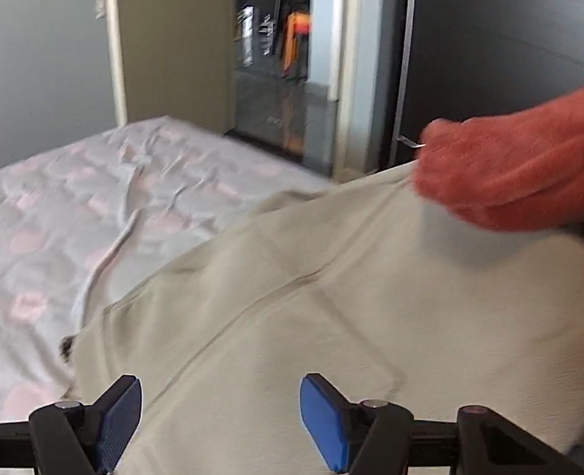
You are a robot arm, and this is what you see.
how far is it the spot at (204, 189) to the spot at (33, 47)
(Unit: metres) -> 1.189 m
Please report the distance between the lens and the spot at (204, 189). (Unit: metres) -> 0.886 m
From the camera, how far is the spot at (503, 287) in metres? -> 0.291 m
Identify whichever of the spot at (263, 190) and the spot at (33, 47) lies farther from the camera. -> The spot at (33, 47)
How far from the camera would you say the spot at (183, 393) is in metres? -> 0.359 m
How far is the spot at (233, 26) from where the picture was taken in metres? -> 2.195 m
